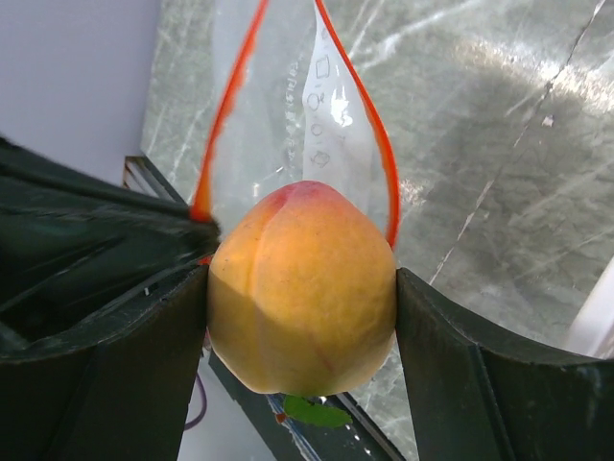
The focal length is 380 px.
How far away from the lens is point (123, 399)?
0.267 feet

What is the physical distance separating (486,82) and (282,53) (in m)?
0.196

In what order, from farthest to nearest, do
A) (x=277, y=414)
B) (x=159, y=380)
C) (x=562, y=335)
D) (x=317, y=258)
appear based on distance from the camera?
(x=277, y=414) > (x=562, y=335) > (x=317, y=258) > (x=159, y=380)

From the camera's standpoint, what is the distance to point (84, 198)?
0.438 ft

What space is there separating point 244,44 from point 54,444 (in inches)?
15.54

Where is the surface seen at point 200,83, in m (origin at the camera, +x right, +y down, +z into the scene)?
(-0.138, -0.176, 0.455)

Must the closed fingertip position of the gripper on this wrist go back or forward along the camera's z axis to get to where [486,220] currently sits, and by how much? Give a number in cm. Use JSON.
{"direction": "forward", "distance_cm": 8.2}

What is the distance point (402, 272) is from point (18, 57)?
0.572 m

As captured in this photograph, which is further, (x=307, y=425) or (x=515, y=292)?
(x=307, y=425)

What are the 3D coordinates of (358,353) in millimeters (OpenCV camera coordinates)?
(14, 41, 122)

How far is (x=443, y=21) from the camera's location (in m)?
0.239

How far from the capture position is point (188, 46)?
0.466m

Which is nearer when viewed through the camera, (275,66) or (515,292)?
(515,292)

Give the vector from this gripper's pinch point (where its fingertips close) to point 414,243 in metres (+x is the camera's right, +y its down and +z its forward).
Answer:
(0.077, -0.008, 0.119)

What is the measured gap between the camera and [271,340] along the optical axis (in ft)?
0.390

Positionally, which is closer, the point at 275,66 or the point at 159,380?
the point at 159,380

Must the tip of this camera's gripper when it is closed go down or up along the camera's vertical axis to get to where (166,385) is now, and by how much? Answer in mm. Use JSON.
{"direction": "down", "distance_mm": 25}

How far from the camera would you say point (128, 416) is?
0.274 feet

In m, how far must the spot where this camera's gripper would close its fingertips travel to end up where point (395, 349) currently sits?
0.172

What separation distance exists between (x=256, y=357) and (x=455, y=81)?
20.8cm

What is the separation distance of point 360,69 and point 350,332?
228 millimetres

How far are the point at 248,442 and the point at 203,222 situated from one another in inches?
15.32

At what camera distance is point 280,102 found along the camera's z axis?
357 mm

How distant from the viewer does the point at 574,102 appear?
19.4 cm

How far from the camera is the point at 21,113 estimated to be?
1.647 feet

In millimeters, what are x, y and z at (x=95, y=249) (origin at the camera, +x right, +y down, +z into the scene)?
(-82, 8, 140)

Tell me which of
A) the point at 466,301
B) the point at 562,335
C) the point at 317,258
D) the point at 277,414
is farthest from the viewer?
the point at 277,414
